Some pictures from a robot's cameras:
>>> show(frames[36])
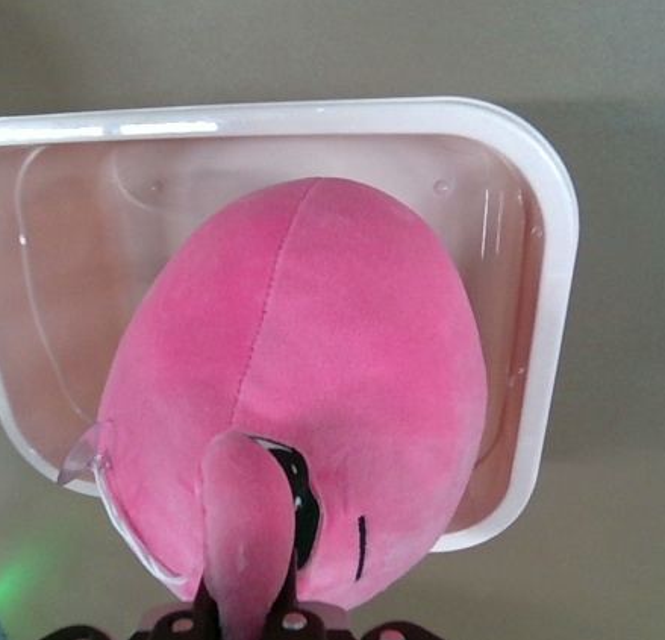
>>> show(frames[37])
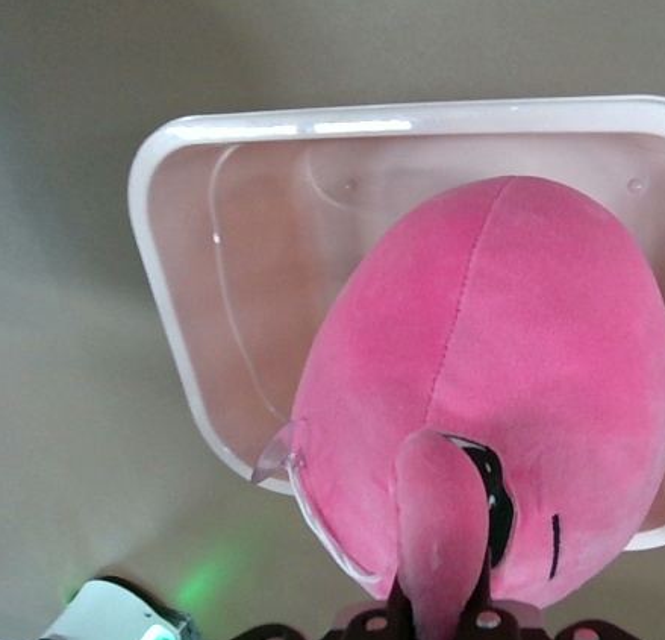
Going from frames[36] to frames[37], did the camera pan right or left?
left
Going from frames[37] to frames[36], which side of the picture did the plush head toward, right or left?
left
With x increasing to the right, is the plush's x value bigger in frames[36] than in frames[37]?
no
